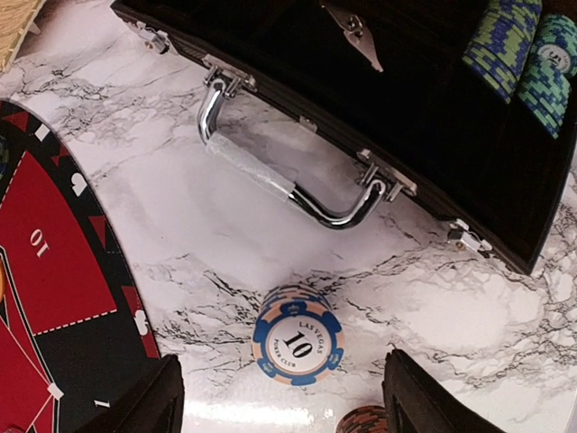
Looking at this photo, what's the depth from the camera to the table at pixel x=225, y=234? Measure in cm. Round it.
17 cm.
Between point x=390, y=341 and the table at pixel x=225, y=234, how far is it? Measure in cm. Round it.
11 cm.
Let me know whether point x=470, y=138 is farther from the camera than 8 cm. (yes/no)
Yes.
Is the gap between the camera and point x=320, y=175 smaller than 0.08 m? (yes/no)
No.
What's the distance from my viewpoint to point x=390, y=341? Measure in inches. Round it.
6 in.
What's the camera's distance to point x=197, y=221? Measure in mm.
169 mm.
